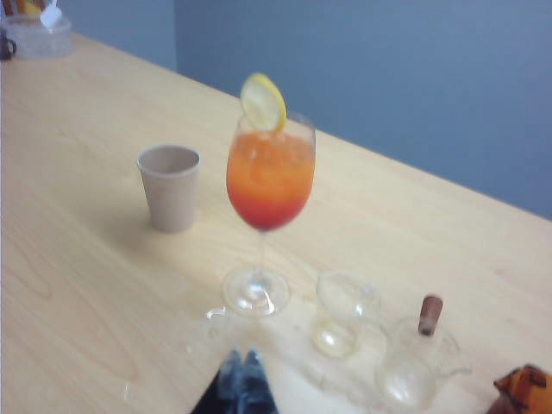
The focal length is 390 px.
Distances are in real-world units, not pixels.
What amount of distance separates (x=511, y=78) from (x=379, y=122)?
418mm

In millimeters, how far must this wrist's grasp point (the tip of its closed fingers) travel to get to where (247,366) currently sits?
283

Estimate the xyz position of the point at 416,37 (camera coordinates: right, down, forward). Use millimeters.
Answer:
(415, -516, 1210)

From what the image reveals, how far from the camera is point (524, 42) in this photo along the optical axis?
1.060 m

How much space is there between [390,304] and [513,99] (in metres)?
0.979

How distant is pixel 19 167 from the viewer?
58.3cm

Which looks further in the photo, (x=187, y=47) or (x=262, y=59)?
(x=187, y=47)

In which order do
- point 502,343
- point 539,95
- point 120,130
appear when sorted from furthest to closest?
point 539,95, point 120,130, point 502,343

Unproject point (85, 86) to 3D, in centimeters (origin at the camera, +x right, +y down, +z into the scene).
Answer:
(-42.9, -26.2, 86.6)

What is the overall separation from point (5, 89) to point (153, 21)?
38.19 inches

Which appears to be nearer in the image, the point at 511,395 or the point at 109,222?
the point at 511,395

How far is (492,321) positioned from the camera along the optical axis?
0.438 metres

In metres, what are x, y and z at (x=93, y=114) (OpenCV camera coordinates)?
(-0.361, -0.176, 0.760)

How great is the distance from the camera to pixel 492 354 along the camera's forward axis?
401 mm

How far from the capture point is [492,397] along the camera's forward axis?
36.2cm

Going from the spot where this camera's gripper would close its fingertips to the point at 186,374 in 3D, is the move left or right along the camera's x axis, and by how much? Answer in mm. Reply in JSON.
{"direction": "left", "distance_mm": 74}

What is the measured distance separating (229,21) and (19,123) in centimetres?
107.3

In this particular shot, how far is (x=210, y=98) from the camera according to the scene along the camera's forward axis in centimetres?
88.9

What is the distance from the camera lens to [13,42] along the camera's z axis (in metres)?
0.954

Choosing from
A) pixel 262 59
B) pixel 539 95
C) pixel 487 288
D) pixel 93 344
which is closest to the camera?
pixel 93 344

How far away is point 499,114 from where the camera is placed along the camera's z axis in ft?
3.848

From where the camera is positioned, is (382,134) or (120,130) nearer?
(120,130)

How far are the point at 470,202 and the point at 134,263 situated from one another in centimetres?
52.2

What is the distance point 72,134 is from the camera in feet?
2.248

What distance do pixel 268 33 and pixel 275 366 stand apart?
138.0 centimetres

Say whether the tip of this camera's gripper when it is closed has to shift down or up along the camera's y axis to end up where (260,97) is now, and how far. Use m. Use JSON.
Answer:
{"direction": "up", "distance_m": 0.130}

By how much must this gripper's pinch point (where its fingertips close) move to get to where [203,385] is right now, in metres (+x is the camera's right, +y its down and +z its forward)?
(-0.059, 0.118, 0.246)
